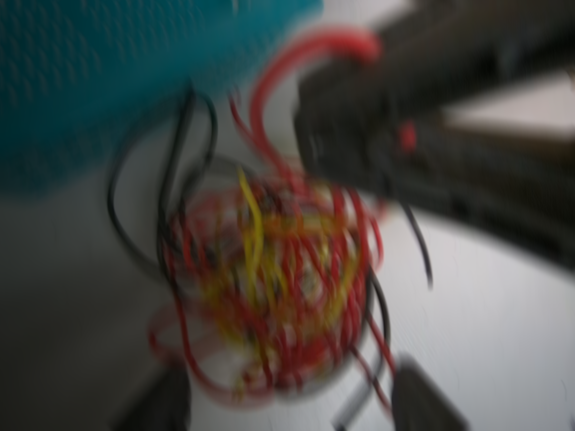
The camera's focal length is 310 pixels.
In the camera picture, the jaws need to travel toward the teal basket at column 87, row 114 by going up.
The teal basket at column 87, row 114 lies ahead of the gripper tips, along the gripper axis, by 0.04 m.
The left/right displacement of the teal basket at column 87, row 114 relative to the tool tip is 0.07 m to the left.
